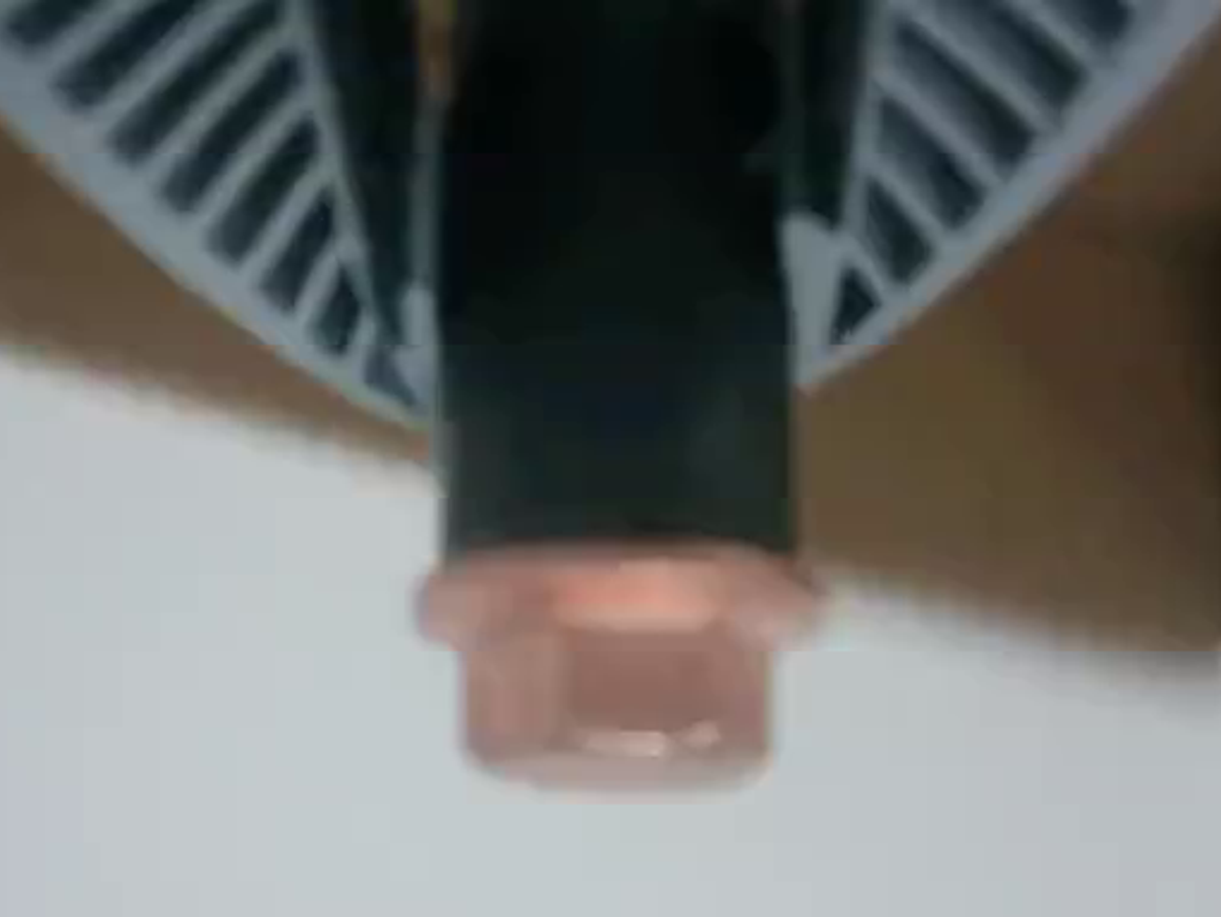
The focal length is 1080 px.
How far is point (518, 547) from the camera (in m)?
0.113
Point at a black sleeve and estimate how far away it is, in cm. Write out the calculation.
Pixel: (616, 312)
Endpoints: (439, 276), (784, 276)
Size in the image = 784 - 439 = 345 px
Physical size ≈ 4.0 cm
Depth = focal length · physical size / size in the image = 1080 · 4.0 / 345 = 12.5 cm
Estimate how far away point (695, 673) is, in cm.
11.2
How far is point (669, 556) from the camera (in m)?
0.110
